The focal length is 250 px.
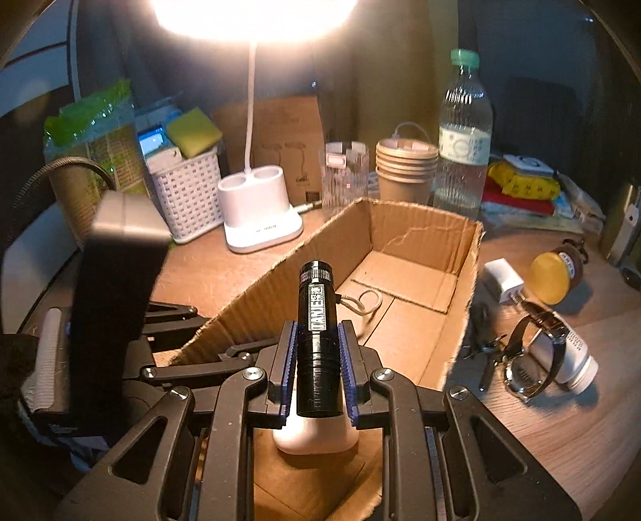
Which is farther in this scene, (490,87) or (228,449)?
(490,87)

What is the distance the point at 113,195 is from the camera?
7.7cm

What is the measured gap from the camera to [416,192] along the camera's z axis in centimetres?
25.2

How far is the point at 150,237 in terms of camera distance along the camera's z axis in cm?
6.2

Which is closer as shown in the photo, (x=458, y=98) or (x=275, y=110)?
(x=458, y=98)

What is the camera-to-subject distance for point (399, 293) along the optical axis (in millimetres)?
224

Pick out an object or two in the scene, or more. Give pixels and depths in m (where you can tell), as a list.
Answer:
- wristwatch (533, 348)
- white case (315, 434): 0.117 m
- white charger (502, 280): 0.196 m
- yellow-lidded jar (554, 273)
- black flashlight (316, 289): 0.131 m
- box (424, 228): 0.227 m

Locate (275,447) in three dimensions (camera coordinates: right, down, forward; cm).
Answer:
(-2.7, 12.2, 12.9)

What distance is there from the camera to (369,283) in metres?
0.240

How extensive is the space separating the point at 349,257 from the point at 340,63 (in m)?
0.328

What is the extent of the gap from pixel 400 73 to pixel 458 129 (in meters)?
0.200

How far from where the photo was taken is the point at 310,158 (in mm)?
326

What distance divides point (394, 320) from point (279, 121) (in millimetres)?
276

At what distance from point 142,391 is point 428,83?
490 mm

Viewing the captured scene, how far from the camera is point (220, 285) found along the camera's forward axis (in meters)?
0.261

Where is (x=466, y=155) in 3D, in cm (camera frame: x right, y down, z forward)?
(15.7, -11.2, 20.7)

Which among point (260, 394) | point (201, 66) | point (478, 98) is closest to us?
point (260, 394)

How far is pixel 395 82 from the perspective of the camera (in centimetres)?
31.2
